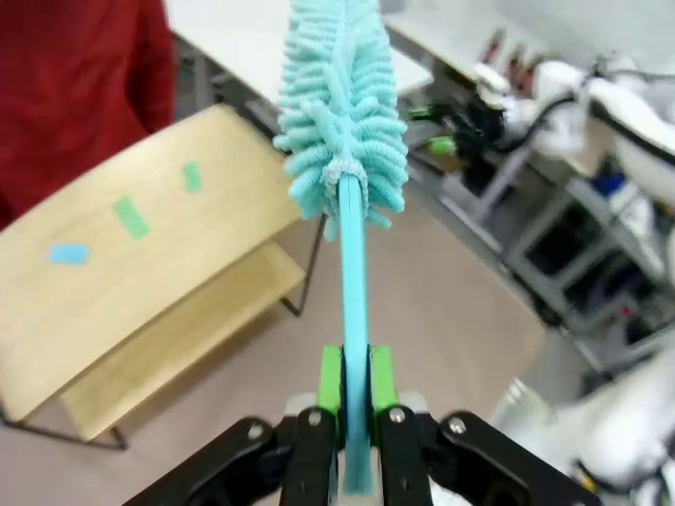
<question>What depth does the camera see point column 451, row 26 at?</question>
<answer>About 149.5 cm.</answer>
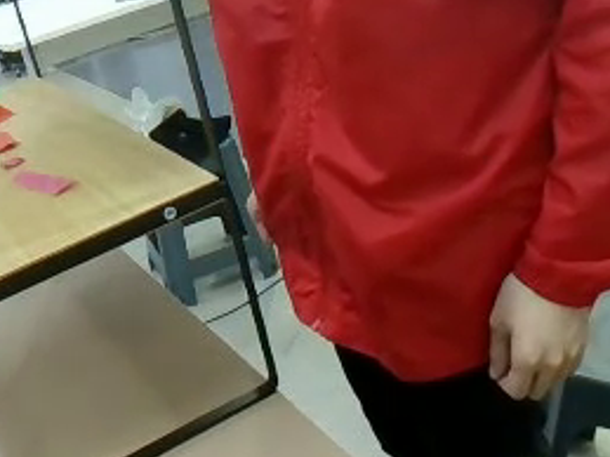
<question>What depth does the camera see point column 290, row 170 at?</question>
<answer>About 68.4 cm.</answer>
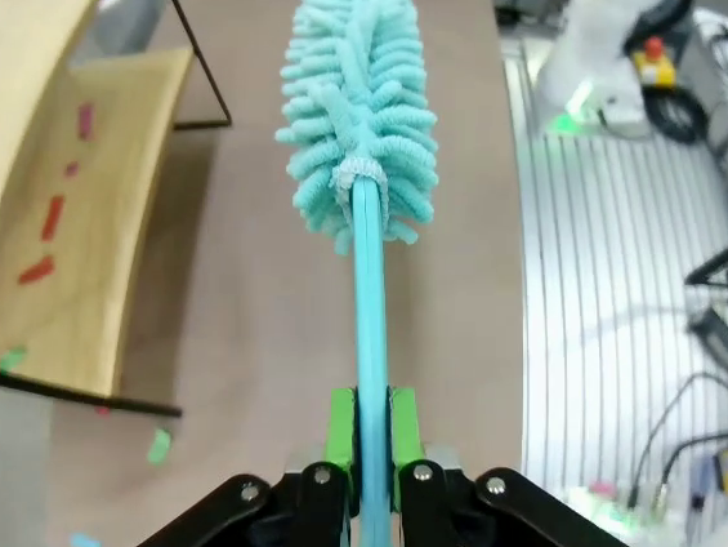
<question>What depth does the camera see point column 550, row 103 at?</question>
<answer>About 78.1 cm.</answer>
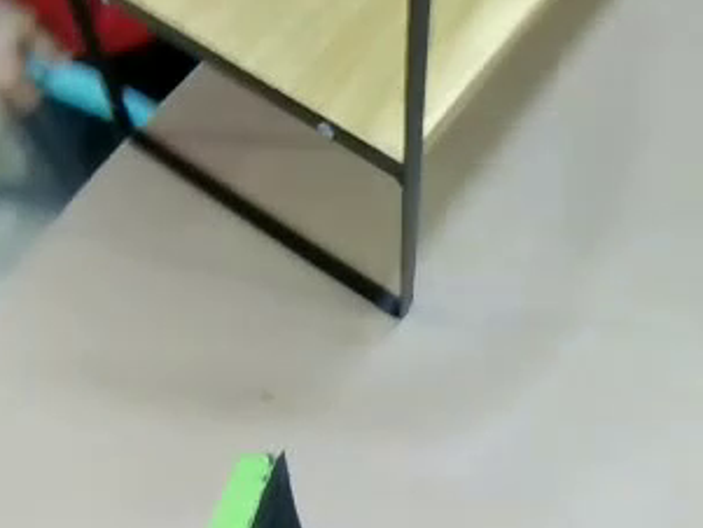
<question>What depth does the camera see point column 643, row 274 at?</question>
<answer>About 46.4 cm.</answer>
